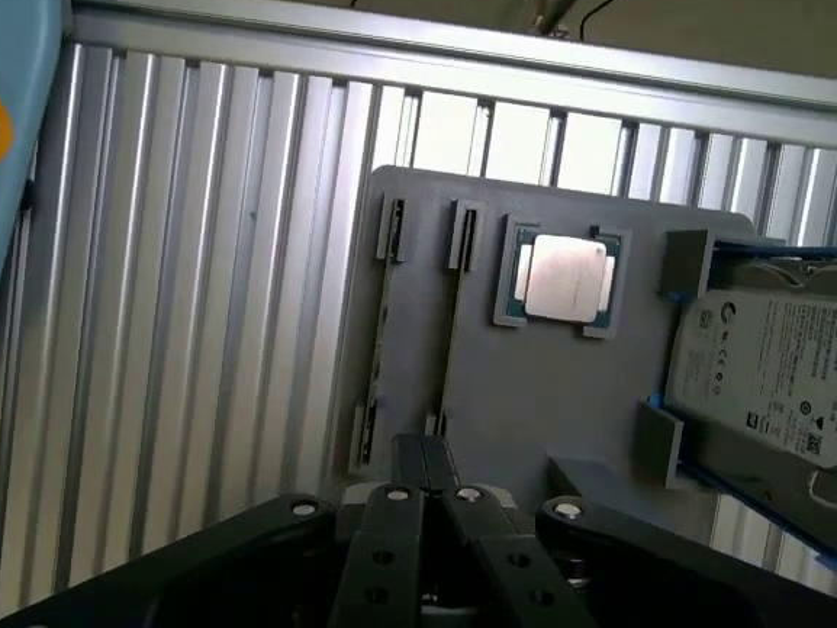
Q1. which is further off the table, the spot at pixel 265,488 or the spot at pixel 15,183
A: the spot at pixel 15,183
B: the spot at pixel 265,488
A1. A: the spot at pixel 15,183

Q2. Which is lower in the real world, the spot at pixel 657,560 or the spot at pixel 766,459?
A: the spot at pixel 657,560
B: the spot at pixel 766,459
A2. B: the spot at pixel 766,459

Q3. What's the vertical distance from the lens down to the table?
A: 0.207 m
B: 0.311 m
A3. B: 0.311 m

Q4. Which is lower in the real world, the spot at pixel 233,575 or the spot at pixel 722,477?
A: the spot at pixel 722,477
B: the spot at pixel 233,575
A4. A: the spot at pixel 722,477

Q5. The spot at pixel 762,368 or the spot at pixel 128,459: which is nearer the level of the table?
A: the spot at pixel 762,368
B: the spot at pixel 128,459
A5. B: the spot at pixel 128,459

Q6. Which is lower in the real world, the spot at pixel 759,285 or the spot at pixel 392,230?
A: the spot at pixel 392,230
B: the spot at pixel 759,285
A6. A: the spot at pixel 392,230

